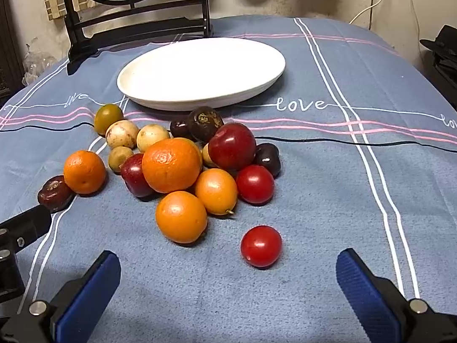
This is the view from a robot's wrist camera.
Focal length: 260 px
[request] Which of the cherry tomato near (262, 244) or the small orange near (180, 212) could be slid left, as the camera sees it, without getting any closer to the other?
[reply] the small orange
[request] Imagine looking back at the camera from the far side of the scene. Would the cherry tomato near (262, 244) be on your left or right compared to the small orange near (180, 212)?
[reply] left
